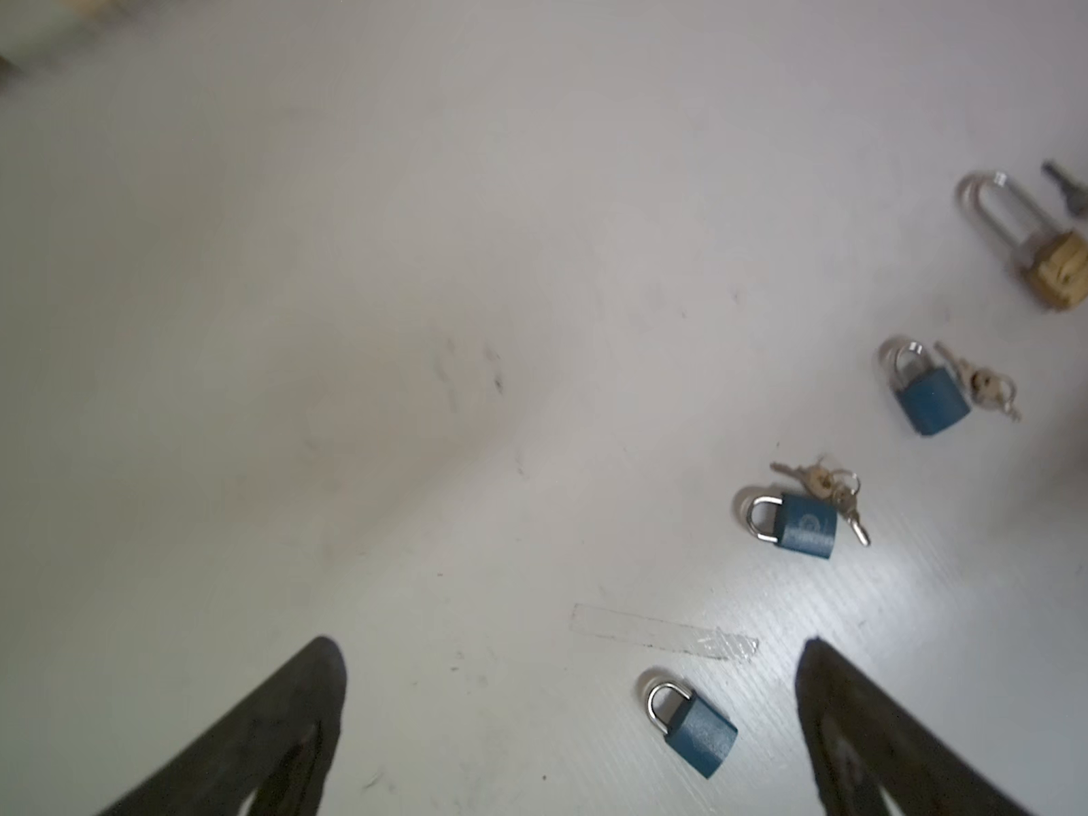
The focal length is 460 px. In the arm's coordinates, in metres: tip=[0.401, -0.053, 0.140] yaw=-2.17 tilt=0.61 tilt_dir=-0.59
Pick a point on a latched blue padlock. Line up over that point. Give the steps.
Latched blue padlock: at (698, 729)
Spot straight below the gripper: (570, 559)
Gap right in the image ~ 0.058 m
Gap up in the image ~ -0.071 m
Image right, in the arm's axes = (cos(yaw), sin(yaw)) = (cos(-2.17), sin(-2.17)) = (-0.564, -0.826)
Image up, in the arm's axes = (-sin(yaw), cos(yaw)) = (0.826, -0.564)
Move = gap right * image right + gap up * image up = 0.058 * (-0.564, -0.826) + (-0.071) * (0.826, -0.564) = (-0.091, -0.008) m
Goal = tip + move = (0.401, -0.053) + (-0.091, -0.008) = (0.310, -0.061) m
Distance to move = sqrt((-0.091)**2 + (-0.008)**2) = 0.091 m
Already lined up (within 0.02 m)? 0.091 >= 0.02, so no
